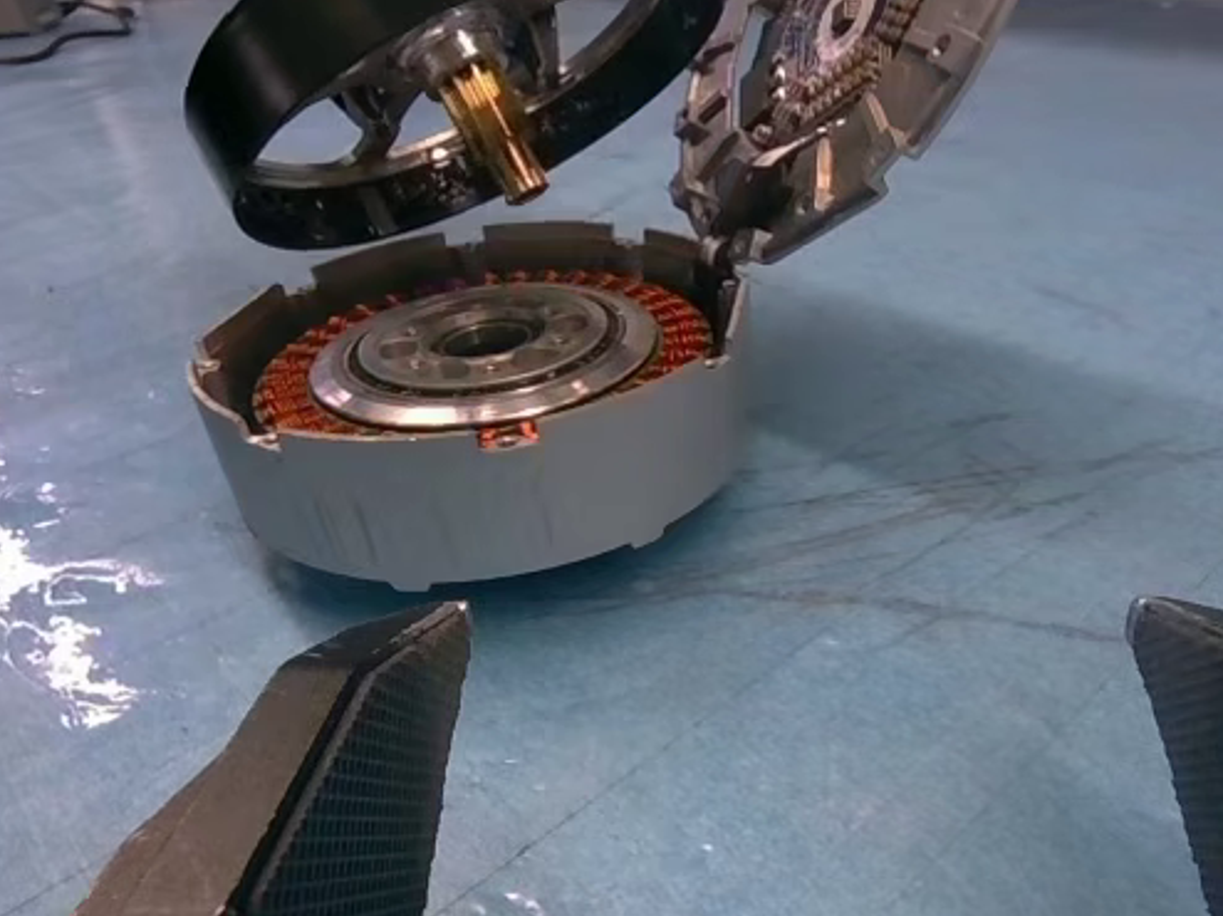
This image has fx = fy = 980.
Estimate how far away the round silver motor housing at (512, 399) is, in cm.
15.3
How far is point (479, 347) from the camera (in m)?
0.180
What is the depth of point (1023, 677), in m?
0.135
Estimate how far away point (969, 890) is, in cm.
10.9
